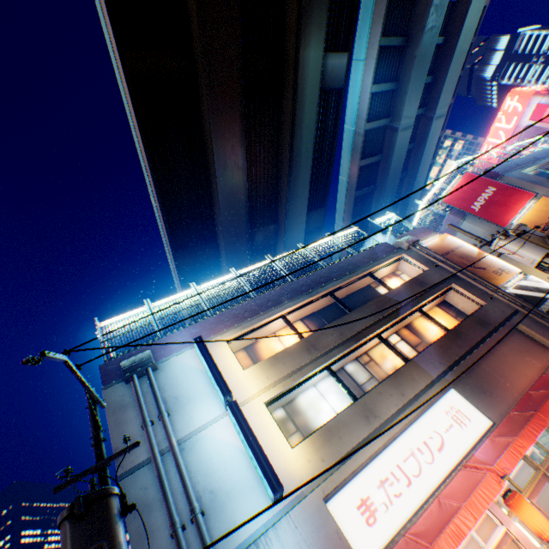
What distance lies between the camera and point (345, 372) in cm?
1116

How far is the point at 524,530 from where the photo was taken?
26.9ft

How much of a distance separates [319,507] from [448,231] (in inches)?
769

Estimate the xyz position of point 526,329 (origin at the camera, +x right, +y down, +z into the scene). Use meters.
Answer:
(10.87, 2.39, 11.85)

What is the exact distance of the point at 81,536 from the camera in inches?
156

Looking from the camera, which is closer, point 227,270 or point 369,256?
point 369,256

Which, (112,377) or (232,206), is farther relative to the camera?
(232,206)

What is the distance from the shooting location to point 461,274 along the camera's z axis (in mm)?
13914

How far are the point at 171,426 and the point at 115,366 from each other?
348 cm

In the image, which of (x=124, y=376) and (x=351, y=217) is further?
(x=351, y=217)

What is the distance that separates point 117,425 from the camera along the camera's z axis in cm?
848

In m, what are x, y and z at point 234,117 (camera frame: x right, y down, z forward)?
(-2.76, -10.84, 19.02)

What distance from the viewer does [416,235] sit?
1741cm

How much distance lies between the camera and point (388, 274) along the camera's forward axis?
630 inches

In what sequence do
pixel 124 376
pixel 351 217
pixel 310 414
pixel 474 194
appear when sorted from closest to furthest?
pixel 124 376
pixel 310 414
pixel 474 194
pixel 351 217

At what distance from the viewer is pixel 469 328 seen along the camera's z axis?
11742mm

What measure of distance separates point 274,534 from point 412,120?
33008mm

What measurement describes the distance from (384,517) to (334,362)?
4568 millimetres

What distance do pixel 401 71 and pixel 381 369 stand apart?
26903 mm

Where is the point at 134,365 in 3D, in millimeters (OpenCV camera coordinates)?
(-4878, 3177, 9547)

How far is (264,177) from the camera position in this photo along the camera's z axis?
2498cm

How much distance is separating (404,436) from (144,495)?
768 cm

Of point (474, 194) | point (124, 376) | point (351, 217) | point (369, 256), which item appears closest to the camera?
point (124, 376)
